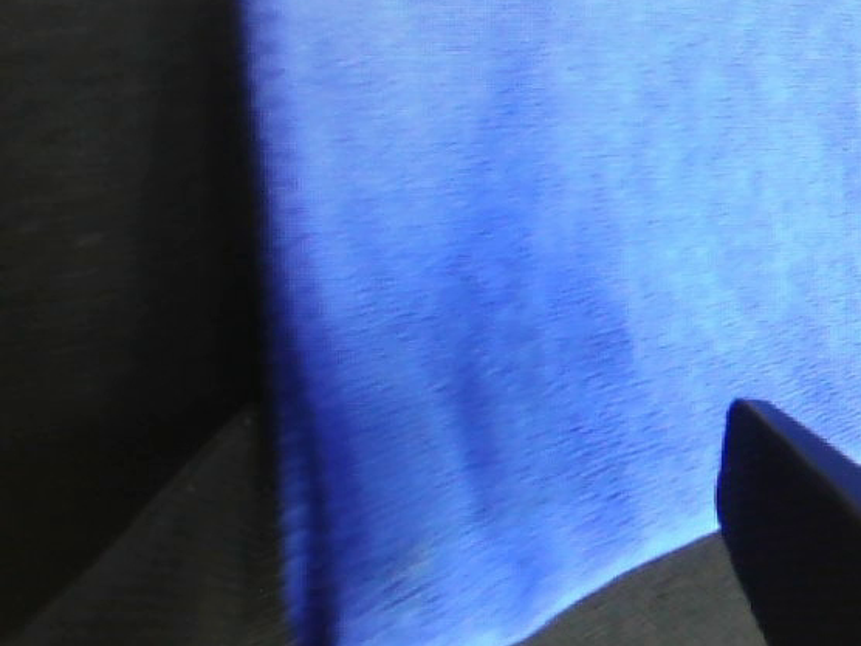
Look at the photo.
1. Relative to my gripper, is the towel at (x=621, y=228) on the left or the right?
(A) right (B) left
(A)
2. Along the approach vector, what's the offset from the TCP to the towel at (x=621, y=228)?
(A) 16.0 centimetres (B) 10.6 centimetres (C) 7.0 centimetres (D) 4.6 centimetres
(D)
